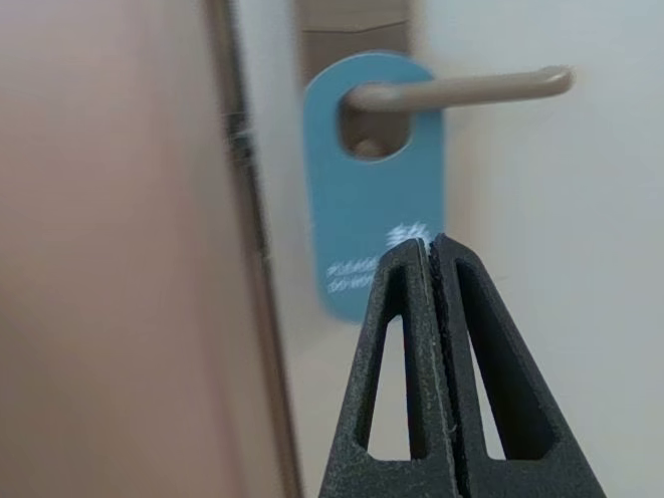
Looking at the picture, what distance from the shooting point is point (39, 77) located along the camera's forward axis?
1.448 ft

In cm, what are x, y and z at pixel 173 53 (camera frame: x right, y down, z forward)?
(-10.1, -12.5, 43.3)

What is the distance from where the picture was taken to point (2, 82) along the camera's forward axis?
0.44 metres

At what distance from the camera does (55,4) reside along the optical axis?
42.6 cm

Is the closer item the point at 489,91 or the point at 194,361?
the point at 489,91

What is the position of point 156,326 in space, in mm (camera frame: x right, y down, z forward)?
(-139, 62, 523)

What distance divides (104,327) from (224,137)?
7.25 inches

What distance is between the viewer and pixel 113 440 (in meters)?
0.56

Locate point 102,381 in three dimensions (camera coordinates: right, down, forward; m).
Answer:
(-0.186, 0.108, 0.535)

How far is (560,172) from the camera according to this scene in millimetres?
499

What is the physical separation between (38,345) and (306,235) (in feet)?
0.75

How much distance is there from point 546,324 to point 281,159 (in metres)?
0.27

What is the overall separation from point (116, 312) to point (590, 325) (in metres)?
0.40

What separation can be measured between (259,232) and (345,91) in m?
0.14

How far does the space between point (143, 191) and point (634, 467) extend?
21.38 inches

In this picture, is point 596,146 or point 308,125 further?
point 596,146

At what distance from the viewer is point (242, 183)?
1.531ft

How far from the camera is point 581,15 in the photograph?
45.4 cm

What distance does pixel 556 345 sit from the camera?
56.4 cm

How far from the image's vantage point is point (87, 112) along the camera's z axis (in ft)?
1.49

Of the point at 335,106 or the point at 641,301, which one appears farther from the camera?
the point at 641,301
